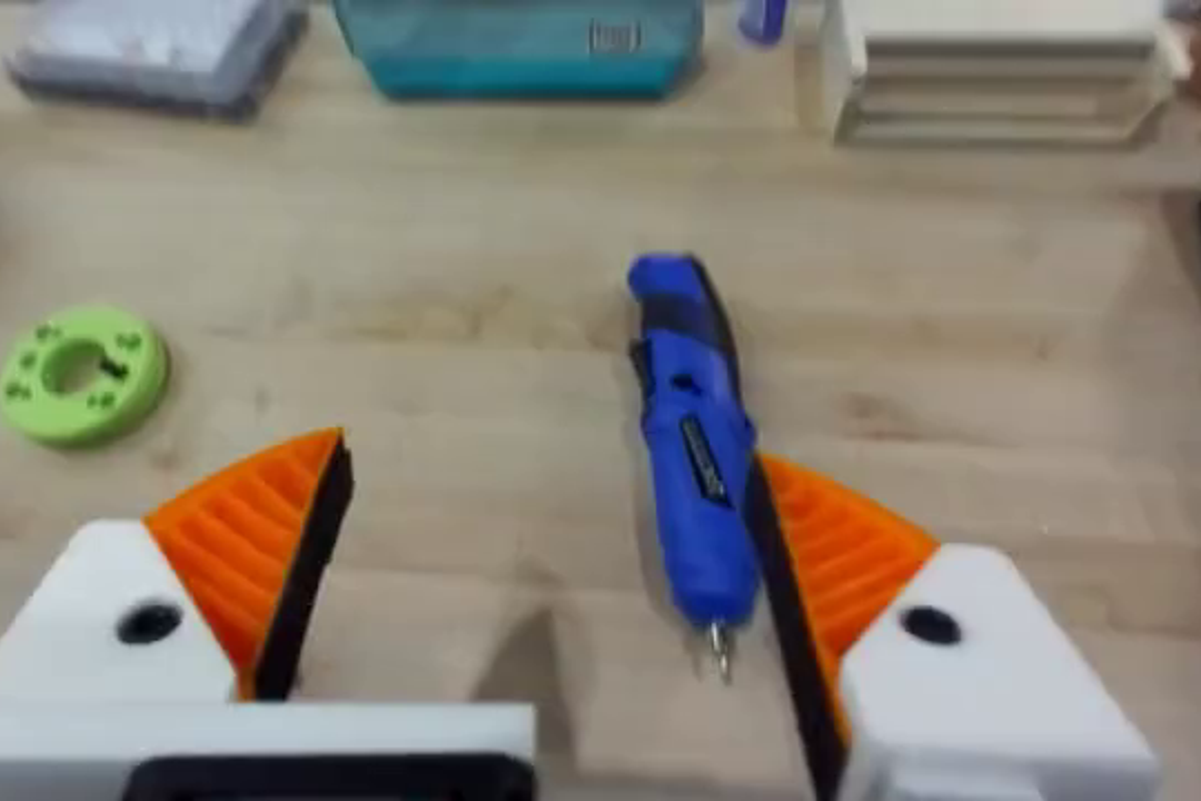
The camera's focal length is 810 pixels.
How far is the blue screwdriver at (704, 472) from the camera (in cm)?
41.8
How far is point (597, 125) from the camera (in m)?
0.551
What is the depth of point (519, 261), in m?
0.497
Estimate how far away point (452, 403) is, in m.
0.452
